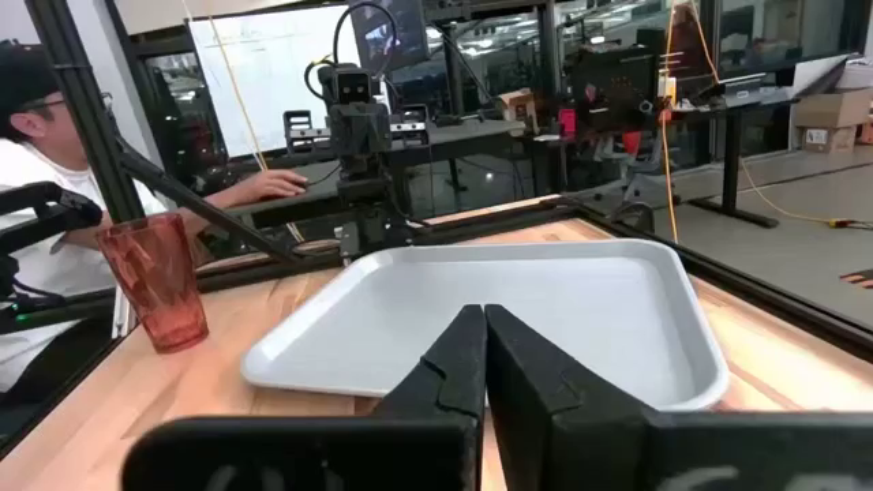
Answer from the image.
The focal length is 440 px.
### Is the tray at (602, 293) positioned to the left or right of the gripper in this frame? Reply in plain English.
To line up with the tray at (602, 293), the gripper must shift right.

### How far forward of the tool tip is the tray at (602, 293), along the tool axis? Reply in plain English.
The remaining forward travel before the fingers are even with the tray at (602, 293) is 373 millimeters.

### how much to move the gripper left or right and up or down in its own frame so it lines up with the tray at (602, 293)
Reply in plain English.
To line the gripper up with the tray at (602, 293) in its own frame, it should move 177 millimeters to the right and 178 millimeters down.

